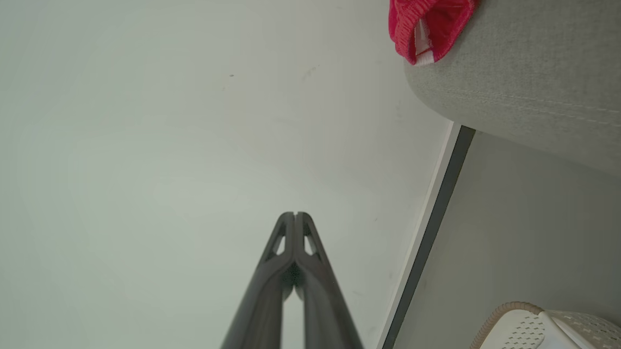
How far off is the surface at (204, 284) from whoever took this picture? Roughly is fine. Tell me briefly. Maybe 75 cm.
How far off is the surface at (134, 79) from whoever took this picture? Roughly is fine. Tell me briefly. Maybe 57 cm.
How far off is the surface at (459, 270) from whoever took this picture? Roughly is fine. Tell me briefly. Maybe 69 cm.
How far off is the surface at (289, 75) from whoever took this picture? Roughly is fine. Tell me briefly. Maybe 60 cm.
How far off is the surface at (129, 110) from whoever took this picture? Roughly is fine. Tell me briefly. Maybe 58 cm.
